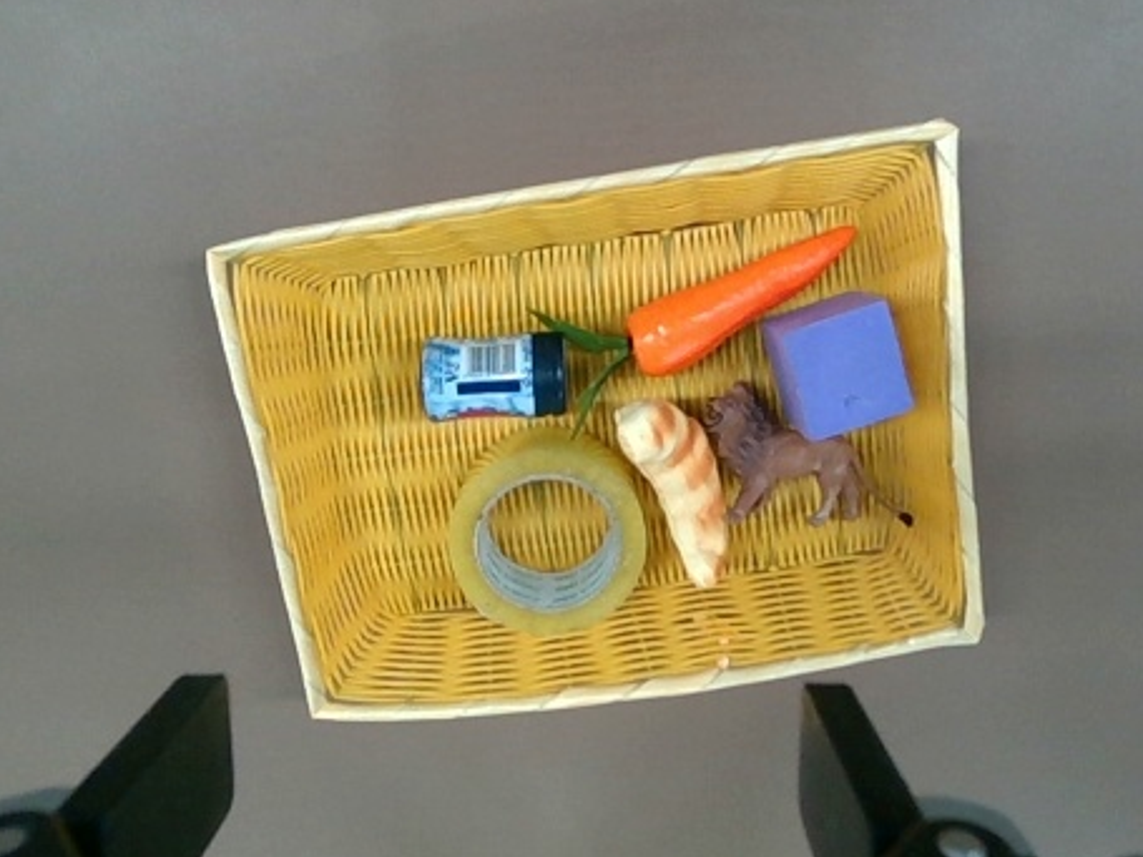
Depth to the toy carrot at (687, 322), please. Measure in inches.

Somewhere near 21.3 in.

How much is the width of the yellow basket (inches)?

15.0 in wide.

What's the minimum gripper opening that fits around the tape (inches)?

I'd say 4.2 in.

